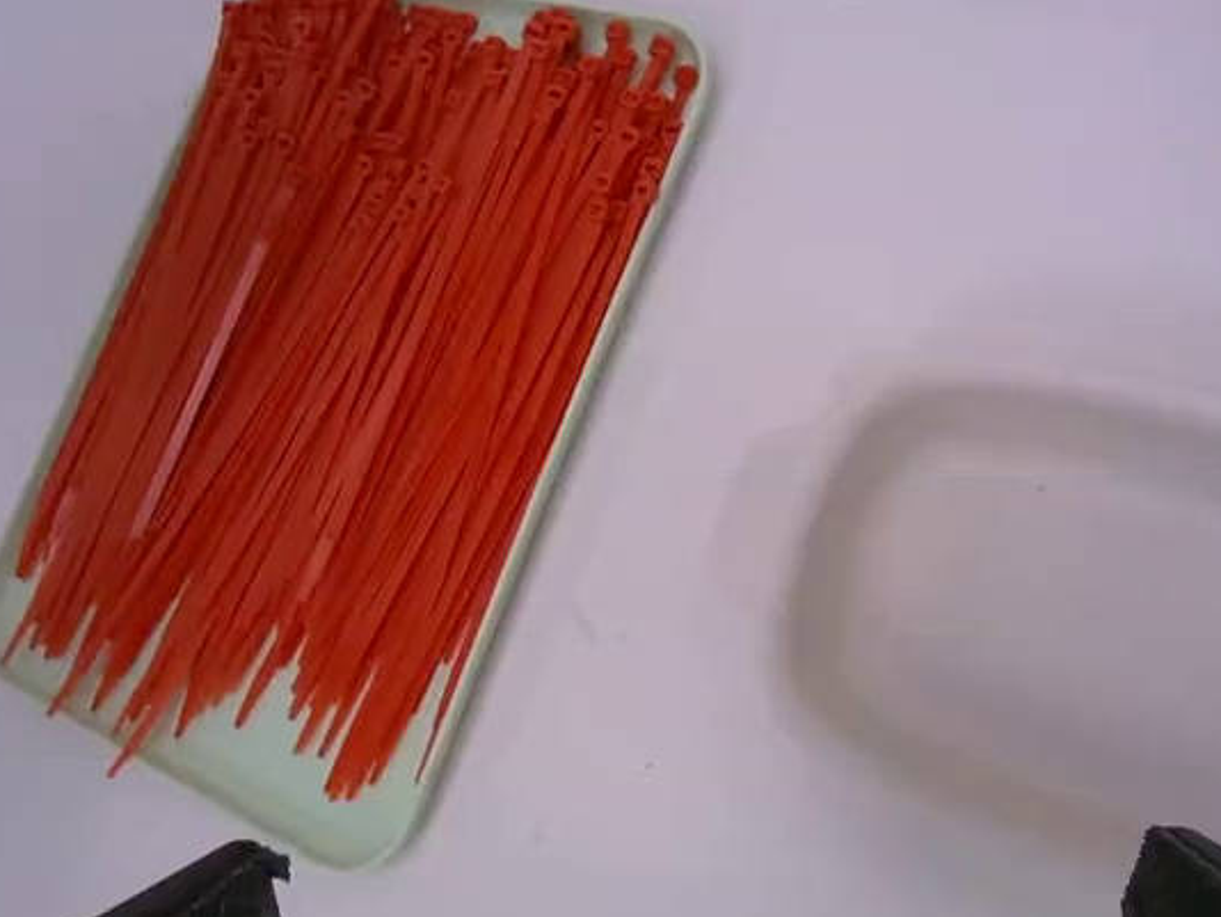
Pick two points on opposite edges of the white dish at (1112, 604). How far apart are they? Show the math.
Physical size ≈ 15.4 cm
Edge pixels: (1082, 846), (1150, 391)
Apparent size = sqrt((1150 - 1082)^2 + (846 - 391)^2) = 460 px
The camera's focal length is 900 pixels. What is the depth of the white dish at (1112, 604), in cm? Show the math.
Distance from the camera = focal length * physical size / apparent size = 900 * 15.4 / 460 = 30.1 cm
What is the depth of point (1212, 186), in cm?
31.4
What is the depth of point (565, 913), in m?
0.333
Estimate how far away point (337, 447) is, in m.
0.384
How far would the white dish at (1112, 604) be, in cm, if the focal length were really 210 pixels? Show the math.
Distance from the camera = focal length * physical size / apparent size = 210 * 15.4 / 460 = 7.0 cm
